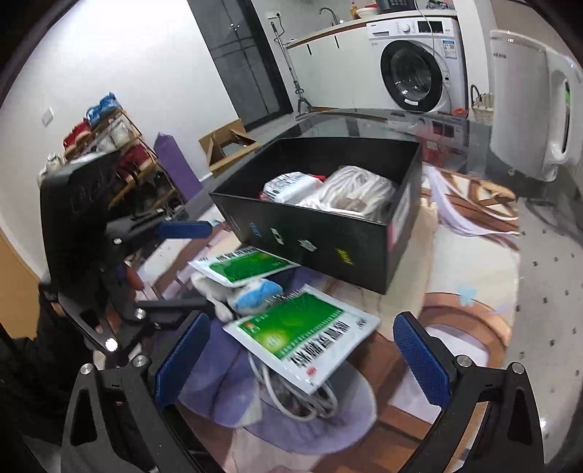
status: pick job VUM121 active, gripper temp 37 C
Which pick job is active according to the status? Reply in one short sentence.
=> The active pick job is VUM121.
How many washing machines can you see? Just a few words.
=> One washing machine
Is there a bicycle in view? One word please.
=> No
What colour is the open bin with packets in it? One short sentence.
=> The open bin is black.
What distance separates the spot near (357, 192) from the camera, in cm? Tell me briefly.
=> Roughly 18.4 cm from the viewpoint.
